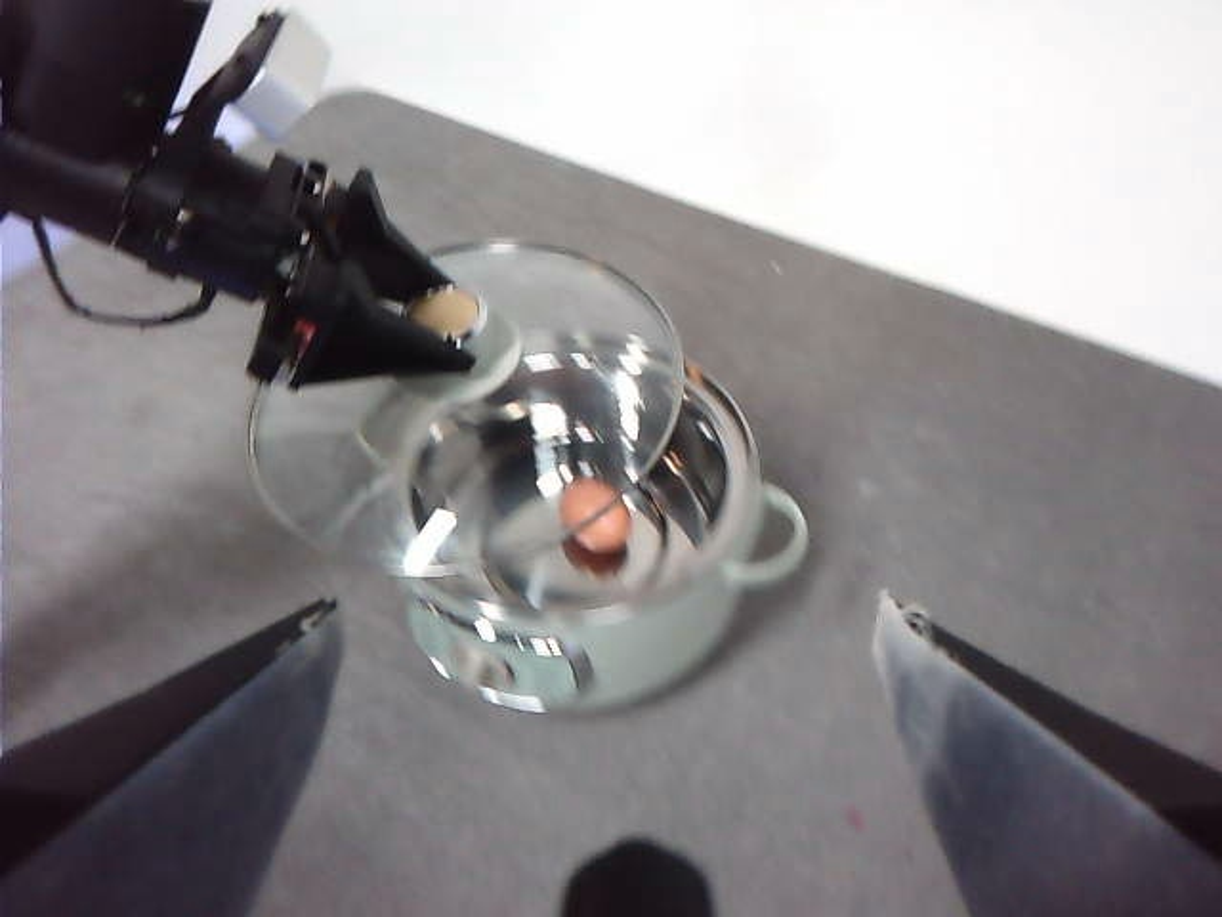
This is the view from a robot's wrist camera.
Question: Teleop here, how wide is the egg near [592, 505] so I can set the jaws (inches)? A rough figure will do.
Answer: Best guess: 2 inches.

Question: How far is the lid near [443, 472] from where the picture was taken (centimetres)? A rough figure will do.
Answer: About 59 centimetres from the camera.

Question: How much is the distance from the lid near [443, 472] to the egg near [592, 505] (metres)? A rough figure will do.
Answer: ~0.11 metres

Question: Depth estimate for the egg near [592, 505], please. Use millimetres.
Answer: The egg near [592, 505] sits about 577 millimetres away.

